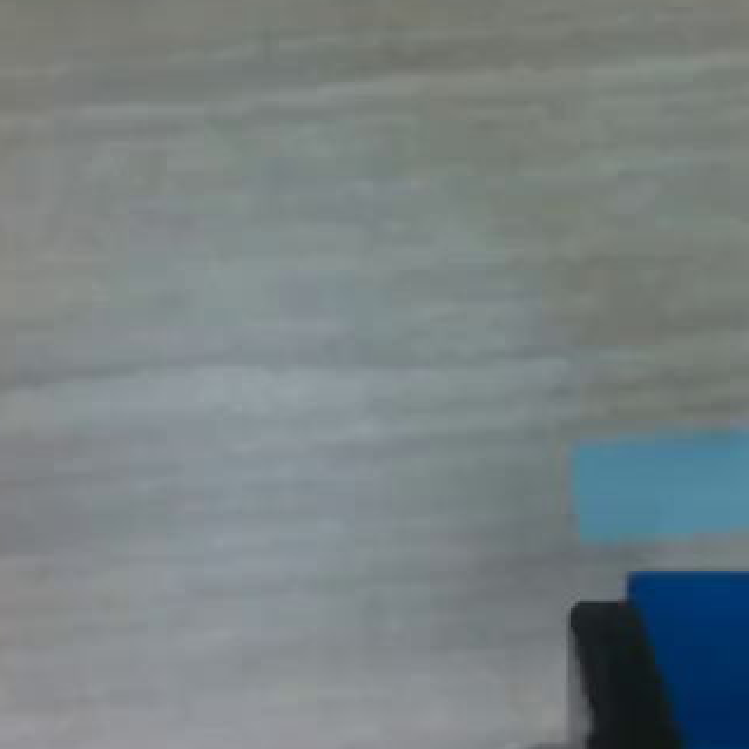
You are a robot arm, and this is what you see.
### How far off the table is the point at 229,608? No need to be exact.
Measured up from the table, the point at 229,608 is at 0 cm.

